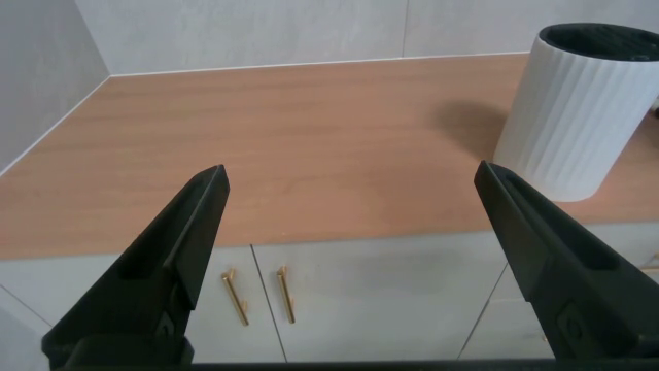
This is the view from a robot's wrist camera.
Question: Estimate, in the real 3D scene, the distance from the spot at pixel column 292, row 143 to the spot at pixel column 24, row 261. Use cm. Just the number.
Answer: 39.4

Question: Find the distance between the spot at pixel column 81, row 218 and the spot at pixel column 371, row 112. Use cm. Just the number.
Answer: 47.9

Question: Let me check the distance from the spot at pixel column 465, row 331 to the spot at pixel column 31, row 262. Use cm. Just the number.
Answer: 73.1

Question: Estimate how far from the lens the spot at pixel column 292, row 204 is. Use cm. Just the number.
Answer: 44.4

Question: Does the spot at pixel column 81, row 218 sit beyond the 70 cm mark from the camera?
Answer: No

